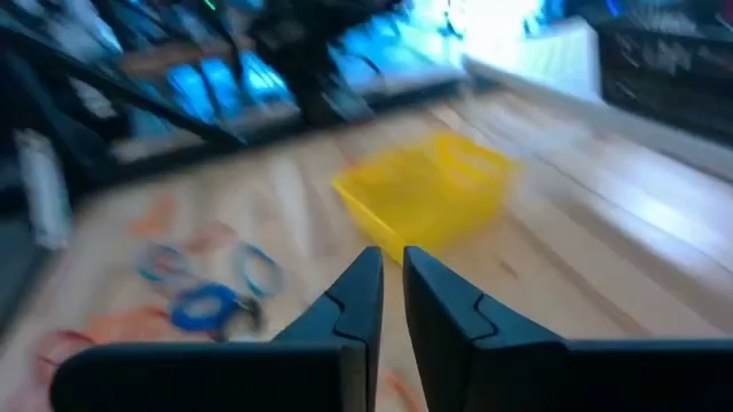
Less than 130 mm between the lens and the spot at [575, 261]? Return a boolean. false
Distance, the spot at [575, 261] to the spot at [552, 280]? Straight line: 33 mm.
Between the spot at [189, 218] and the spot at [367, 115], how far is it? About 308 mm apart.
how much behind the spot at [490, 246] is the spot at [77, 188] The gap is 175 mm.
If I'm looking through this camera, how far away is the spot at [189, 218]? 460 mm or so.
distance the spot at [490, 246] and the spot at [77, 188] Somewhere around 553 mm.
